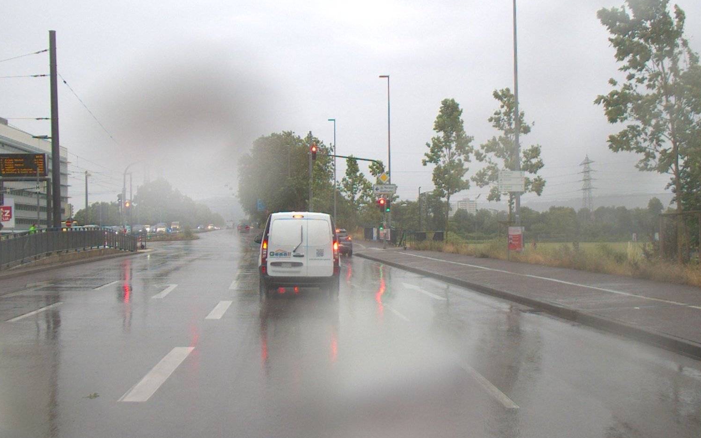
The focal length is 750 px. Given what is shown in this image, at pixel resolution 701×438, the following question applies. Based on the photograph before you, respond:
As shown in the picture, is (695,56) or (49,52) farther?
(49,52)

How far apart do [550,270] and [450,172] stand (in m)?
21.9

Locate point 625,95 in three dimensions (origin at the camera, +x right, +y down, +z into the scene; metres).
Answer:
(6.98, -2.98, 19.23)

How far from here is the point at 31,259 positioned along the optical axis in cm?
2551

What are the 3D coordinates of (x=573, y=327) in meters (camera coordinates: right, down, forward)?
(3.40, 1.57, 11.50)

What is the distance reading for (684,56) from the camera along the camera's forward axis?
63.5 feet

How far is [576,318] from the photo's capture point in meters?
13.0

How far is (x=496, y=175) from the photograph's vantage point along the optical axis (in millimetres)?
32719

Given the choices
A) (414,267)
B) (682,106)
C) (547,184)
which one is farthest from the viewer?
(547,184)

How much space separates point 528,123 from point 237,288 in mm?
21904

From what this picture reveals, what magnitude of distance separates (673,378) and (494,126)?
86.2ft

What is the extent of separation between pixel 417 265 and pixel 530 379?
20307 mm

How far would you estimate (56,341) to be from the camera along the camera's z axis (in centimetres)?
983

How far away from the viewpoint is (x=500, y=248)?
3093 centimetres

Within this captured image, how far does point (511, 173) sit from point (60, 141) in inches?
703

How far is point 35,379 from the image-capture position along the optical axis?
7.40m

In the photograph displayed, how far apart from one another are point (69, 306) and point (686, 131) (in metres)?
14.9

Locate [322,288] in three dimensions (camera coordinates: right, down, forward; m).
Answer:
(-0.59, 1.42, 16.15)

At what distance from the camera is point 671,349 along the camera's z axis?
31.5 feet

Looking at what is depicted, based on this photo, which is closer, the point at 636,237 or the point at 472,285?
the point at 472,285

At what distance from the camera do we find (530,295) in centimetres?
1576

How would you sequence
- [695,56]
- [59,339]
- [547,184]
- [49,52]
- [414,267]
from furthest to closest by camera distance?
1. [547,184]
2. [49,52]
3. [414,267]
4. [695,56]
5. [59,339]

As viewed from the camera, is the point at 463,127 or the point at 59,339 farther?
the point at 463,127
